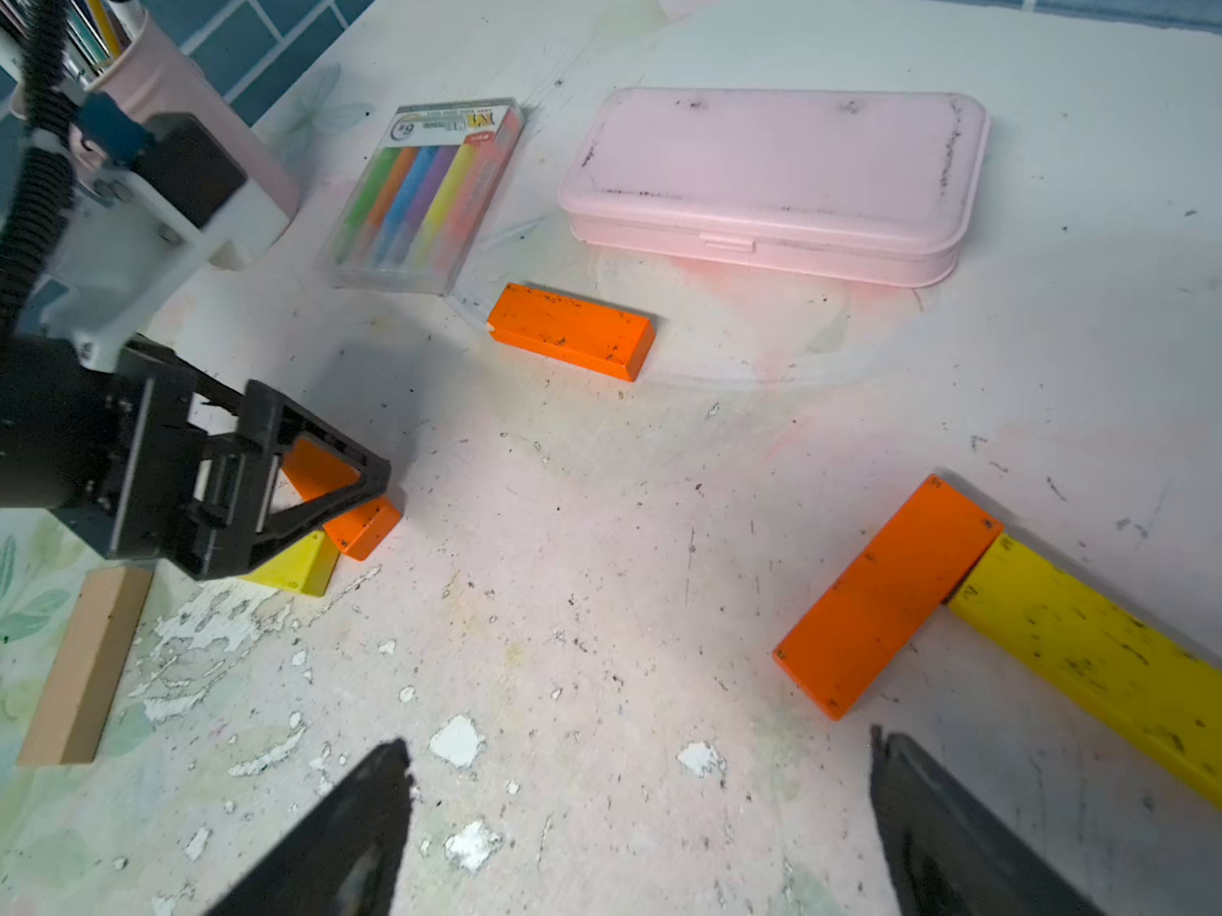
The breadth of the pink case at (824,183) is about 8.7 cm.
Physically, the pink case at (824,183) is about 19.4 cm in length.
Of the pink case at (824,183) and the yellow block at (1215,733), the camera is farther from the pink case.
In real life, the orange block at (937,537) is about 8.8 cm long.
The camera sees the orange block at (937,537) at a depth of 19.5 cm.
